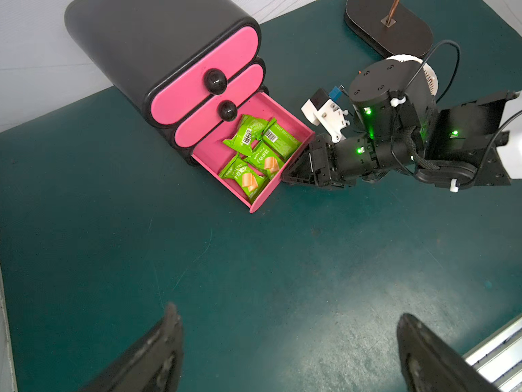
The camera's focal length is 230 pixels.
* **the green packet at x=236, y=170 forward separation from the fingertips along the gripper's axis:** 30.9 cm.
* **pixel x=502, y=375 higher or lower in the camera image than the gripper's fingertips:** Lower.
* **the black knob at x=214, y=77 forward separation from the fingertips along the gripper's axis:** 26.0 cm.
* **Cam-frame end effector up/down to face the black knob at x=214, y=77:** Up.
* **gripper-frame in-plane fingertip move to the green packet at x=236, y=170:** 9.4 cm left / 5.0 cm down.
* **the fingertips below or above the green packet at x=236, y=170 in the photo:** Below.
